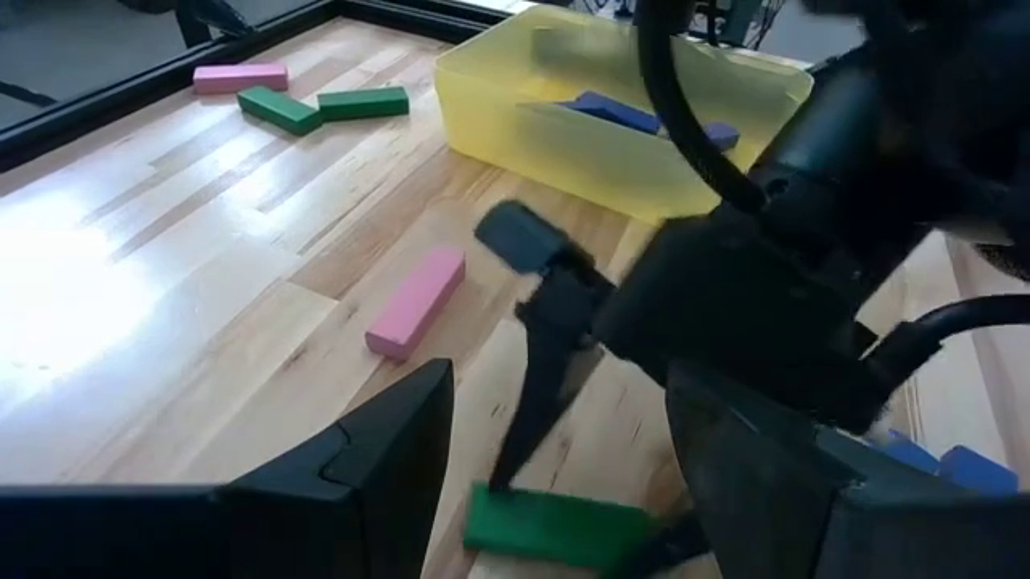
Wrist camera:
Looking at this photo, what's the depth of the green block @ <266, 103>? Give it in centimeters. 42.8 centimeters.
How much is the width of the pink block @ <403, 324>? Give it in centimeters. 2.6 centimeters.
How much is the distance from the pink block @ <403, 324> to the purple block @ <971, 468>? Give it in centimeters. 27.8 centimeters.
